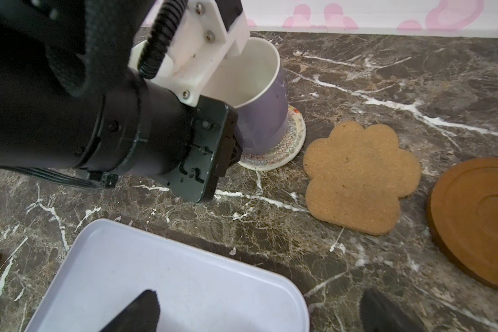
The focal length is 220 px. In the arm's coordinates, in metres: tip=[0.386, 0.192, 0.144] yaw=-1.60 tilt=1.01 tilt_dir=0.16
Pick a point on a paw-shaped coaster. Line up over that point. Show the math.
Paw-shaped coaster: at (364, 173)
Where the gripper would land: (294, 304)
Gap right in the image ≈ 0.085 m
Gap up in the image ≈ 0.114 m
Image right, in the arm's axes = (cos(yaw), sin(yaw)) = (cos(-1.60), sin(-1.60)) = (-0.029, -1.000)
Image up, in the arm's axes = (-sin(yaw), cos(yaw)) = (1.000, -0.029)
Move = gap right * image right + gap up * image up = 0.085 * (-0.029, -1.000) + 0.114 * (1.000, -0.029) = (0.112, -0.088) m
New position = tip + move = (0.386, 0.192) + (0.112, -0.088) = (0.498, 0.104) m
Length of the move = sqrt(0.112^2 + (-0.088)^2) = 0.142 m
Lined up to begin with (within 0.02 m)? 0.142 >= 0.02, so no
